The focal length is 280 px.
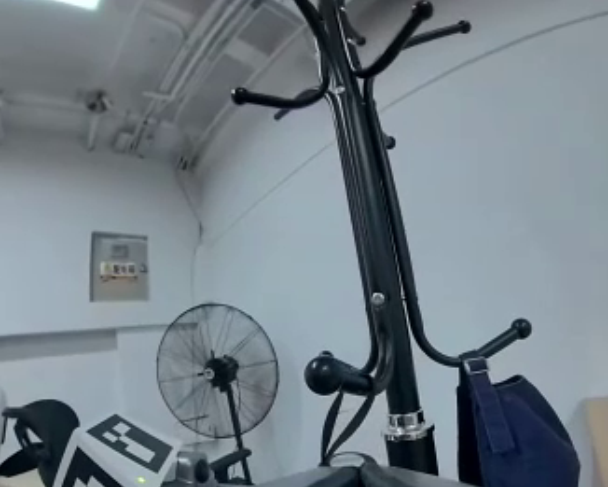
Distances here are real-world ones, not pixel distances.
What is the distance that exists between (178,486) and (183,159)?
3.410 m

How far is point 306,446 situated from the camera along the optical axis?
4.791 ft

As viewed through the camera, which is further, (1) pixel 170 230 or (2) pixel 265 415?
(1) pixel 170 230

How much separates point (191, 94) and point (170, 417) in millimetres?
2801

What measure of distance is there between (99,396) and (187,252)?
152.3cm

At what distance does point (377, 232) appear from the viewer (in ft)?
0.928

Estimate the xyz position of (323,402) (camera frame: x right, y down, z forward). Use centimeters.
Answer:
(9.2, 89.0, 143.5)

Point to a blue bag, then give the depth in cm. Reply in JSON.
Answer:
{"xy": [517, 433], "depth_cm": 16.7}

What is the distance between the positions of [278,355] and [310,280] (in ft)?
1.840

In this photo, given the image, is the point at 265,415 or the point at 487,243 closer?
the point at 487,243

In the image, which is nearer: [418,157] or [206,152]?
[418,157]

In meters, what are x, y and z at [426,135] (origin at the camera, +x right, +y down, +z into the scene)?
(0.567, -0.549, 1.320)

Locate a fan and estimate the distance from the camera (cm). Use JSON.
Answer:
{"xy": [215, 377], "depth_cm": 162.6}

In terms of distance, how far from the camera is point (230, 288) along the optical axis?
2.340 meters

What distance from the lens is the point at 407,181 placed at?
1338 millimetres

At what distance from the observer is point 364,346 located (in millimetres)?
1316

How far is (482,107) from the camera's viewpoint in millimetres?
1143

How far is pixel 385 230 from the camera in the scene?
11.18 inches

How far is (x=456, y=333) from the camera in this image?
1.013 m
